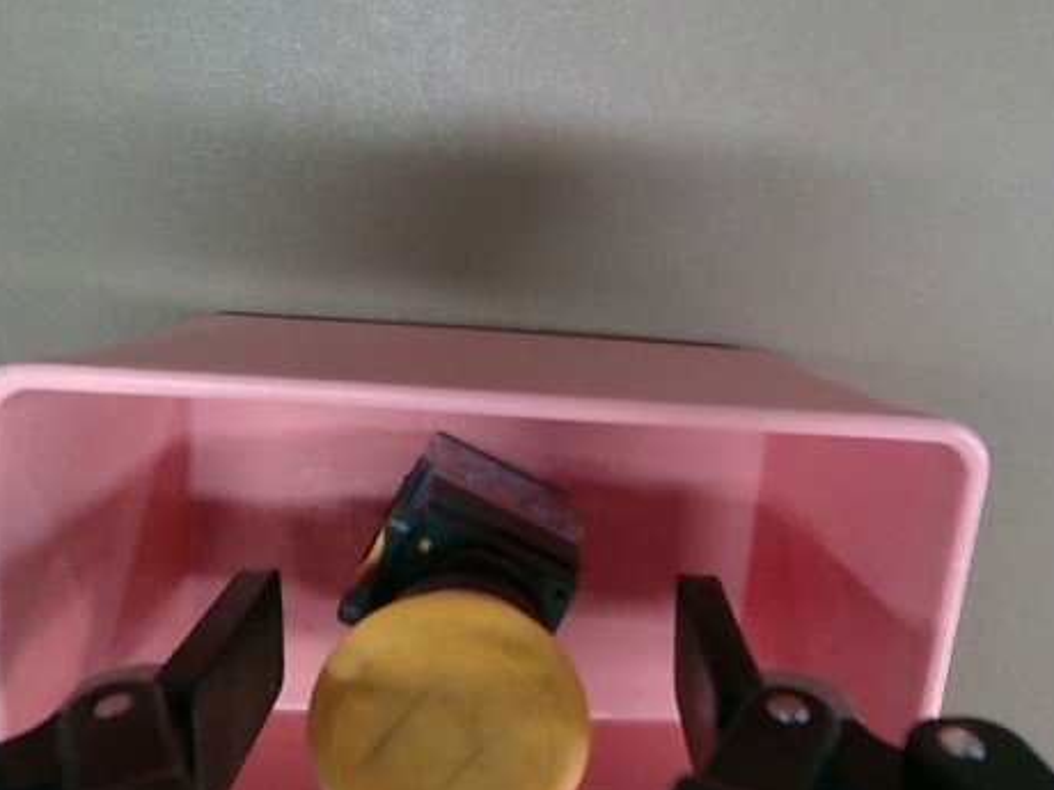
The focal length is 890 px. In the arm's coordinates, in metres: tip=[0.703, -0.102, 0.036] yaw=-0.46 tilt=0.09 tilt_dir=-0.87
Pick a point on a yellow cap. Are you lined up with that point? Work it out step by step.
Yellow cap: at (452, 731)
Where the gripper would land: (485, 614)
Offset right in the picture ≈ -0.005 m
Offset up in the picture ≈ 0.009 m, ignoring height (the point only appears below the landing spot because of the viewpoint)
Picture right, in the arm's axes = (cos(yaw), sin(yaw)) = (cos(-0.46), sin(-0.46)) = (0.896, -0.444)
Picture up, in the arm's axes = (-sin(yaw), cos(yaw)) = (0.444, 0.896)
Move = offset right × picture right + offset up × picture up = -0.005 × (0.896, -0.444) + 0.009 × (0.444, 0.896) = (0.000, 0.010) m
Goal = tip + move = (0.703, -0.102) + (0.000, 0.010) = (0.703, -0.092) m
Distance to move = √(0.000² + 0.010²) = 0.010 m
Lined up (within 0.02 m)? 0.010 < 0.02, so yes
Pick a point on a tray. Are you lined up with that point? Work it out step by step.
Tray: at (60, 495)
Where the gripper would land: (485, 614)
Offset right in the picture ≈ -0.065 m
Offset up in the picture ≈ 0.032 m
Picture right, in the arm's axes = (cos(yaw), sin(yaw)) = (cos(-0.46), sin(-0.46)) = (0.896, -0.444)
Picture up, in the arm's axes = (-sin(yaw), cos(yaw)) = (0.444, 0.896)
Move = offset right × picture right + offset up × picture up = -0.065 × (0.896, -0.444) + 0.032 × (0.444, 0.896) = (-0.044, 0.058) m
Goal = tip + move = (0.703, -0.102) + (-0.044, 0.058) = (0.659, -0.044) m
Distance to move = √((-0.044)² + 0.058²) = 0.073 m
Lined up (within 0.02 m)? 0.073 ≥ 0.02, so no
